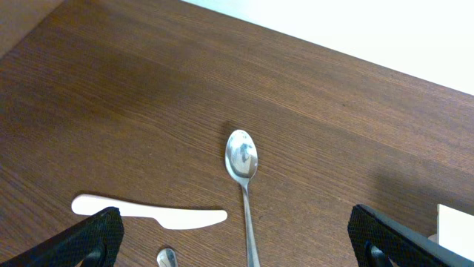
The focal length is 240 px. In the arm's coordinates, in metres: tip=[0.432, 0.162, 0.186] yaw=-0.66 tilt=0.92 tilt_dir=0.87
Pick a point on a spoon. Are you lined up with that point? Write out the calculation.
Spoon: at (241, 149)
Where the gripper would land if it went straight down: (226, 242)
Error right in the image ≈ 0.014 m
Error up in the image ≈ 0.104 m
Image right, in the arm's axes = (cos(yaw), sin(yaw)) = (cos(-0.66), sin(-0.66)) = (0.790, -0.613)
Image up, in the arm's axes = (-sin(yaw), cos(yaw)) = (0.613, 0.790)
Move = error right × image right + error up × image up = 0.014 × (0.790, -0.613) + 0.104 × (0.613, 0.790) = (0.075, 0.074) m
New position = tip + move = (0.432, 0.162) + (0.075, 0.074) = (0.507, 0.236) m
Length of the move = √(0.075² + 0.074²) = 0.105 m
Lined up (within 0.02 m)? 0.105 ≥ 0.02, so no
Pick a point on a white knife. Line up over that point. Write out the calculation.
White knife: at (176, 219)
Where the gripper would land if it went straight down: (226, 242)
Error right in the image ≈ -0.059 m
Error up in the image ≈ 0.024 m
Image right, in the arm's axes = (cos(yaw), sin(yaw)) = (cos(-0.66), sin(-0.66)) = (0.790, -0.613)
Image up, in the arm's axes = (-sin(yaw), cos(yaw)) = (0.613, 0.790)
Move = error right × image right + error up × image up = -0.059 × (0.790, -0.613) + 0.024 × (0.613, 0.790) = (-0.032, 0.055) m
New position = tip + move = (0.432, 0.162) + (-0.032, 0.055) = (0.400, 0.217) m
Length of the move = √((-0.032)² + 0.055²) = 0.064 m
Already lined up (within 0.02 m)? 0.064 ≥ 0.02, so no
